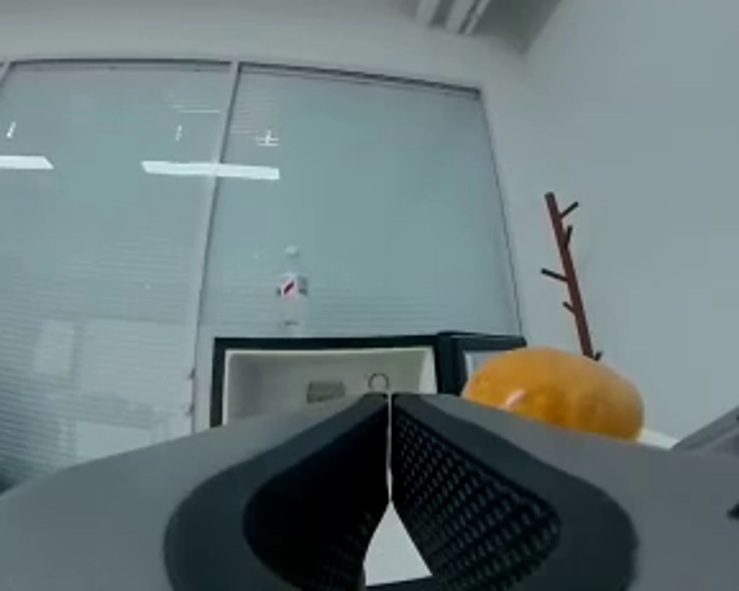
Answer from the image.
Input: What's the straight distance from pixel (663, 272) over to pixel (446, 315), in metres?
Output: 0.697 metres or so.
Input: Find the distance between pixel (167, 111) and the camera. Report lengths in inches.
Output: It's 48.5 inches away.
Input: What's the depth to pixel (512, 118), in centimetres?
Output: Around 147.6 centimetres.
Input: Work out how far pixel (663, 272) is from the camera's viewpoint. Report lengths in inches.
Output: It's 39.1 inches away.
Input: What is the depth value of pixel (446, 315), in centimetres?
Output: Roughly 127.8 centimetres from the viewpoint.
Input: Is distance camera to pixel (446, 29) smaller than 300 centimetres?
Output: yes
